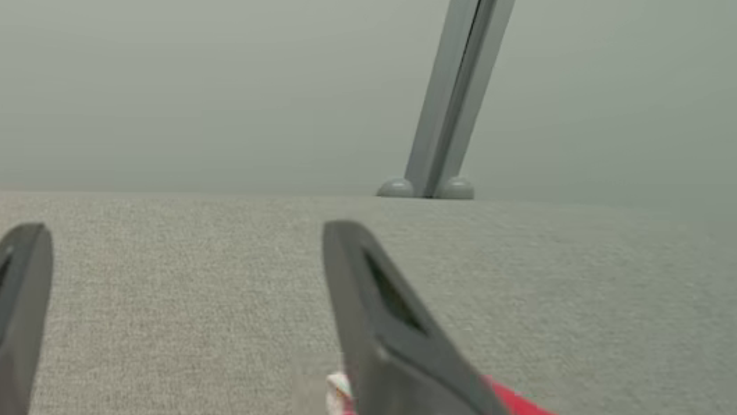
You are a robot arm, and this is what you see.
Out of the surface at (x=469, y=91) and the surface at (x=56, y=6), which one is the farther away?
The surface at (x=469, y=91), it's more distant.

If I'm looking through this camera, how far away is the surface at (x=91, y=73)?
It's about 24.2 in away.

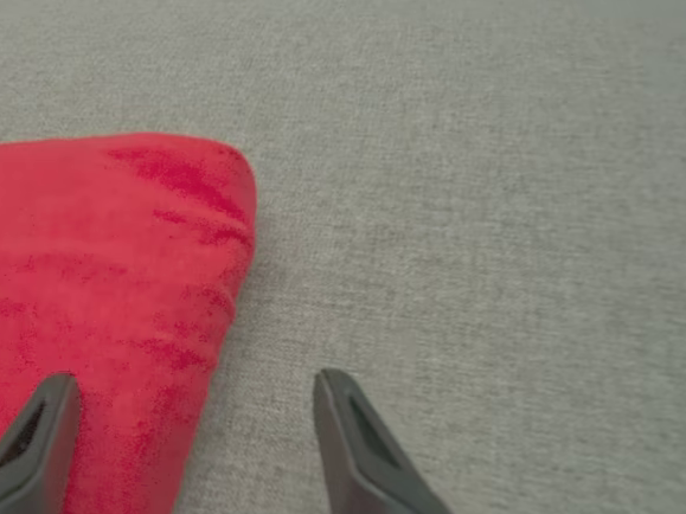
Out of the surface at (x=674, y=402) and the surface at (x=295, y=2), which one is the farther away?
The surface at (x=295, y=2), it's more distant.

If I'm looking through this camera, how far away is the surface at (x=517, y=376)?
It's about 5.7 in away.

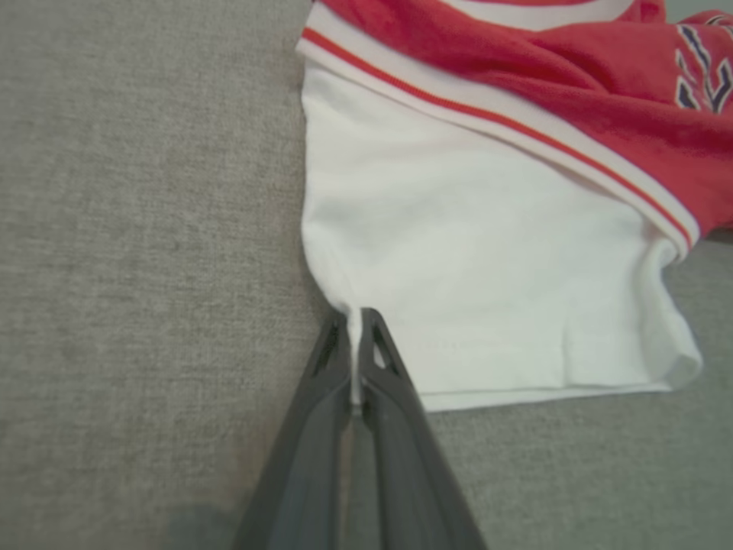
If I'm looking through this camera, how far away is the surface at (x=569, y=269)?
It's about 4.9 in away.

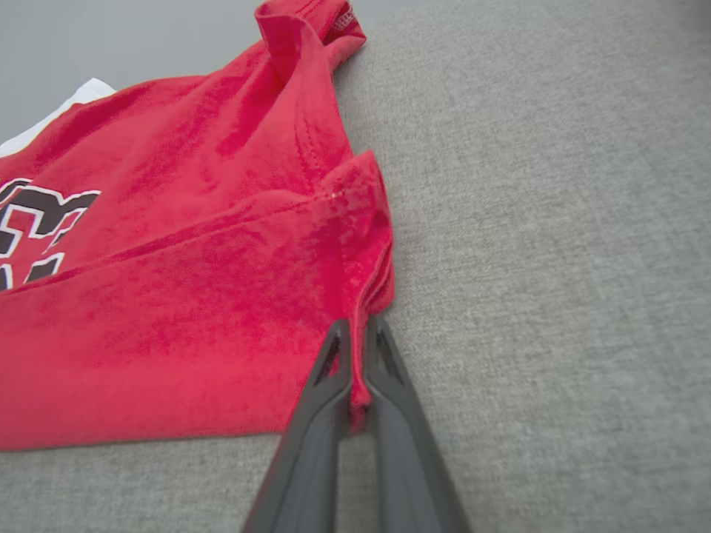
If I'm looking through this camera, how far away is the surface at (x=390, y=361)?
It's about 3.3 in away.

